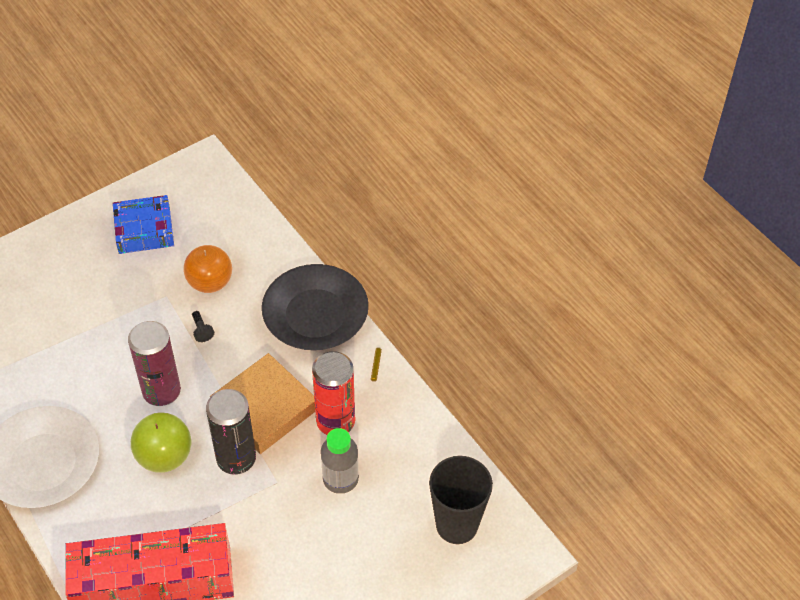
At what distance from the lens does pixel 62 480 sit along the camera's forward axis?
177.2cm

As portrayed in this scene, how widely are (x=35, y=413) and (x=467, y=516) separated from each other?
0.605 m

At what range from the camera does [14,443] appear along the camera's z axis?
1801mm

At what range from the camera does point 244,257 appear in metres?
2.001

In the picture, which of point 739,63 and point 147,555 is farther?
point 739,63

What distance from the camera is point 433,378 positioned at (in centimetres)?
264.2

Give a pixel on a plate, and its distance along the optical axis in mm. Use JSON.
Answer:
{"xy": [45, 456], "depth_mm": 1793}

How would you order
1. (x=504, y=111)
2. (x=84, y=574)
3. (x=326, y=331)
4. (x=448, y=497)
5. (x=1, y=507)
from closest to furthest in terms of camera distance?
1. (x=84, y=574)
2. (x=448, y=497)
3. (x=326, y=331)
4. (x=1, y=507)
5. (x=504, y=111)

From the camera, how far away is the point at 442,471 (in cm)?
168.6

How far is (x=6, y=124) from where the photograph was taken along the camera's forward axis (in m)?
3.034

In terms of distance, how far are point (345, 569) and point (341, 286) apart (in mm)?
438

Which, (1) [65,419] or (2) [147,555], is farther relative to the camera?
(1) [65,419]

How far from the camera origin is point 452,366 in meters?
2.659

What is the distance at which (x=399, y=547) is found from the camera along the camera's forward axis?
172.6 centimetres

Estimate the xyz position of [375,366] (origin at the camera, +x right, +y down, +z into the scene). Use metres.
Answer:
(-0.034, 0.092, 1.880)

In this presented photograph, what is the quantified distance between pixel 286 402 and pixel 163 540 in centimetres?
26.6

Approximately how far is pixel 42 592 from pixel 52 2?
1.541 metres

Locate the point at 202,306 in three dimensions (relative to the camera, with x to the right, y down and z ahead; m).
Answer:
(-0.284, 0.009, 1.948)

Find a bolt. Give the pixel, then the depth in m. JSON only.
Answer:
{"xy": [202, 329], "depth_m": 1.890}
